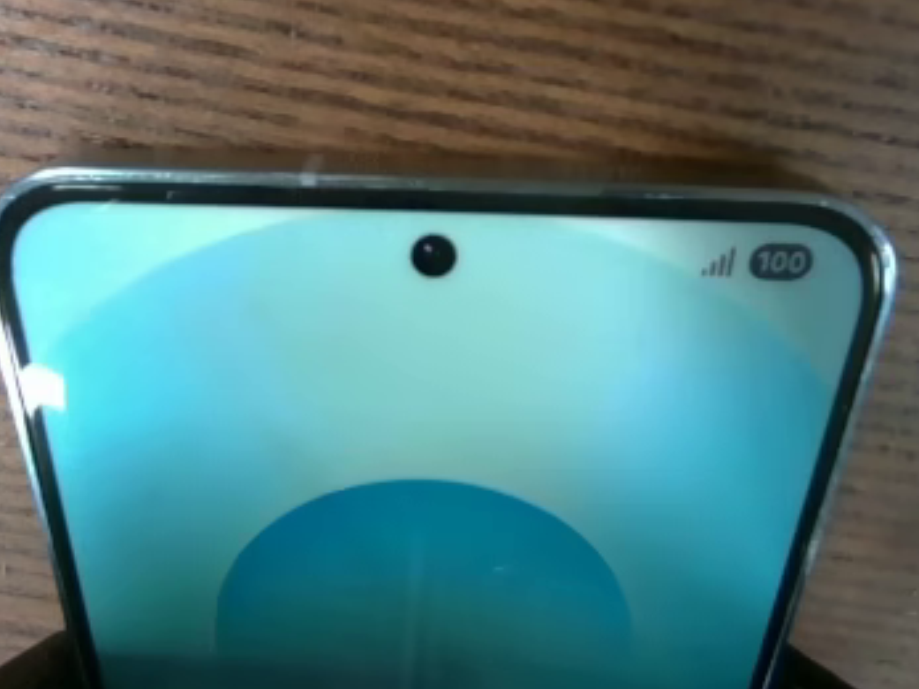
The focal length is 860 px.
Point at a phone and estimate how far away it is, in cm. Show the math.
Pixel: (438, 412)
Edges: (41, 508), (822, 508)
Size in the image = 822 − 41 = 781 px
Real size ≈ 6.8 cm
Depth = focal length × real size / size in the image = 860 × 6.8 / 781 = 7.5 cm
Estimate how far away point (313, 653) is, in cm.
8.2
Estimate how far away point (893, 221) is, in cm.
7.3
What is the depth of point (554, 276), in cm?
6.5
